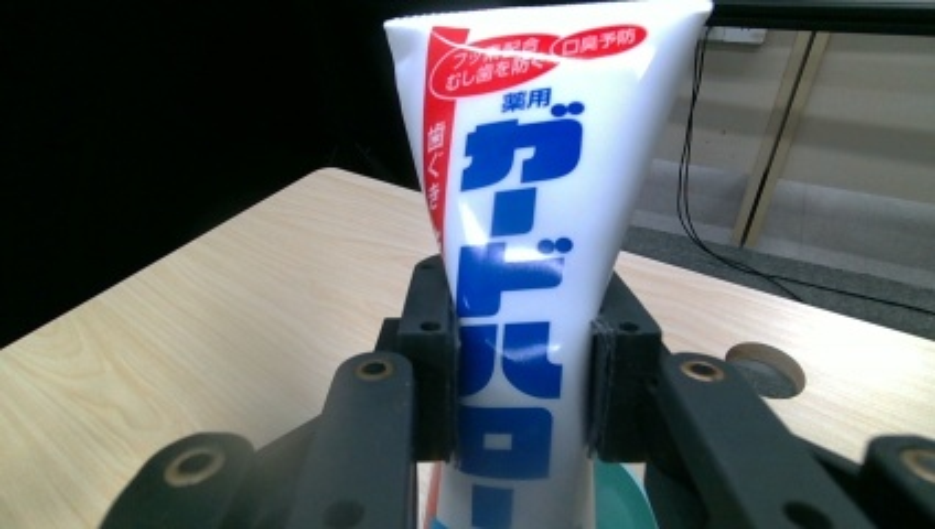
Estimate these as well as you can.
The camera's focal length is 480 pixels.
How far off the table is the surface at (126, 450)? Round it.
0 cm
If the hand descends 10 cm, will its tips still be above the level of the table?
Yes
